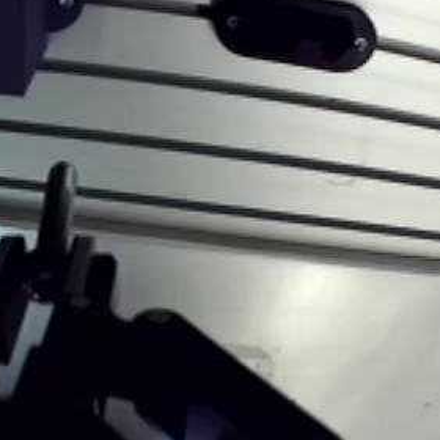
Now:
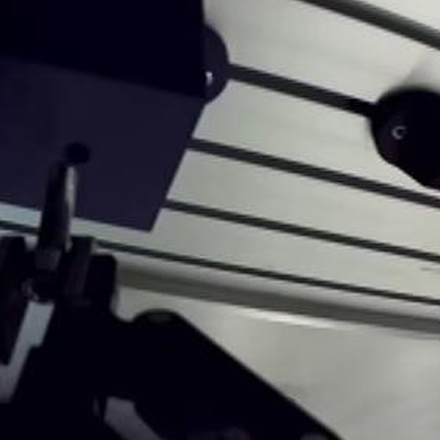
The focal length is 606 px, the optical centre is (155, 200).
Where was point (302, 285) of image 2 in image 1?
[220, 215]
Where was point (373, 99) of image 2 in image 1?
[207, 1]
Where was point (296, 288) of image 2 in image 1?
[216, 220]
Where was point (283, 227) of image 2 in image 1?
[181, 148]
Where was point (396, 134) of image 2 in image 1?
[231, 24]
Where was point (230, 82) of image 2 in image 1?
[87, 6]
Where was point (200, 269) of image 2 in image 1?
[124, 206]
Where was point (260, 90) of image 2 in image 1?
[116, 10]
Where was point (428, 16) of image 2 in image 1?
out of view
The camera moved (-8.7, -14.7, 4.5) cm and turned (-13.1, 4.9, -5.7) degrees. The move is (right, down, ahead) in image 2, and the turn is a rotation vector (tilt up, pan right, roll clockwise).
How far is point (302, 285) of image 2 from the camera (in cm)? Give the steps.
In image 1: (220, 215)
Lens distortion: too large to triangulate
Depth ≈ 40.3 cm
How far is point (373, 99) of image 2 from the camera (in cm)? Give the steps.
In image 1: (207, 1)
Lens distortion: too large to triangulate
Depth ≈ 27.5 cm
